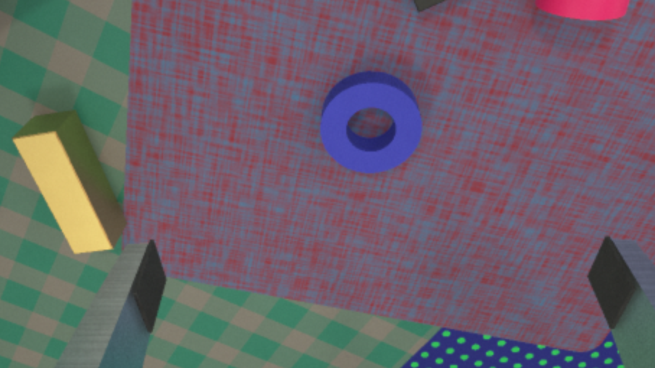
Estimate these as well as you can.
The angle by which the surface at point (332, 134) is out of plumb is 90 degrees.
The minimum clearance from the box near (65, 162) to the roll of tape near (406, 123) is 16.1 centimetres.
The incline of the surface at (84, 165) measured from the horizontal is 90 degrees.
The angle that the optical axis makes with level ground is 56 degrees.
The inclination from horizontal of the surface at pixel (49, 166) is 0 degrees.
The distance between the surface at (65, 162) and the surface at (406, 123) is 22.0 centimetres.
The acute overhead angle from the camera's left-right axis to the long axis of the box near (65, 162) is 80 degrees.
